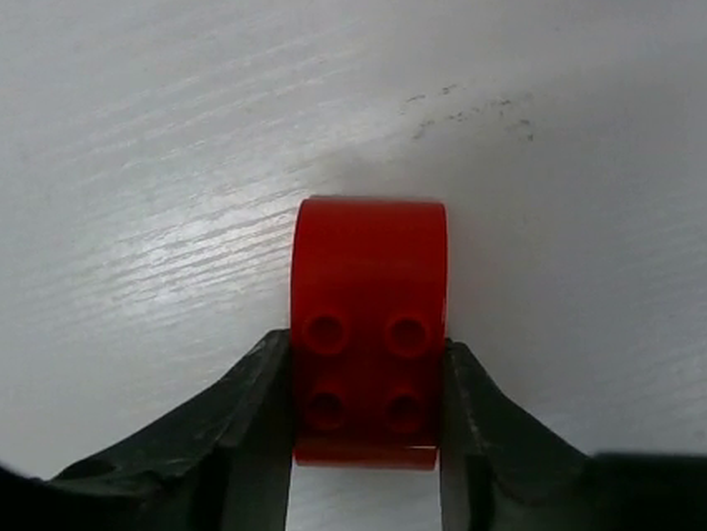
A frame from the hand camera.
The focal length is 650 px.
**Distance of the surface at (382,42) from the lens? No need to be exact.**
~0.14m

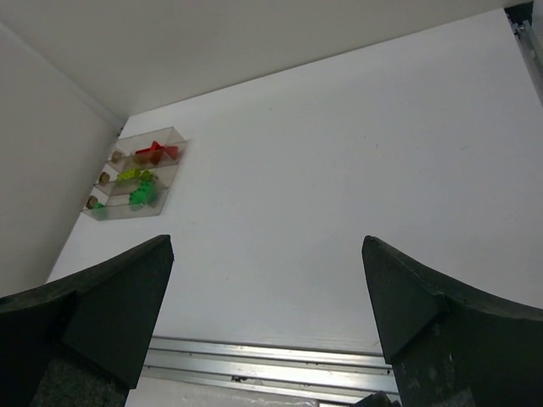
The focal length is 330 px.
**Distance of the surface at (90,114) from the lens? No need to be exact.**
~1.08m

